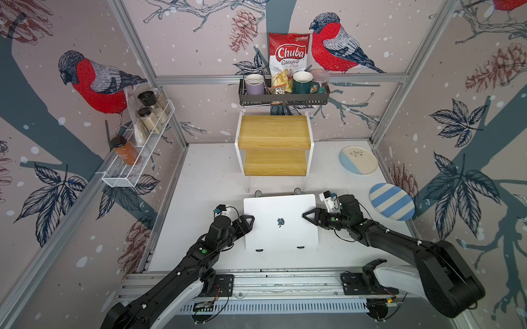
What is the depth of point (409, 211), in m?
0.935
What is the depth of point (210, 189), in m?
1.005
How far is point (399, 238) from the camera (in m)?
0.533
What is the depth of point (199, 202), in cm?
98.5
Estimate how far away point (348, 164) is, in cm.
111.9
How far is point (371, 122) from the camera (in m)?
1.223
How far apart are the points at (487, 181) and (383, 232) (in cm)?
38.8
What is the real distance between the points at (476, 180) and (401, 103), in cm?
51.3
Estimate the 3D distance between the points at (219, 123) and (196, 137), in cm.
19.0
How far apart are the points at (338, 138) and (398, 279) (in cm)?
87.3
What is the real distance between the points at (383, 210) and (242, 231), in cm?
67.1
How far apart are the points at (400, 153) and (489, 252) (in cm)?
56.7
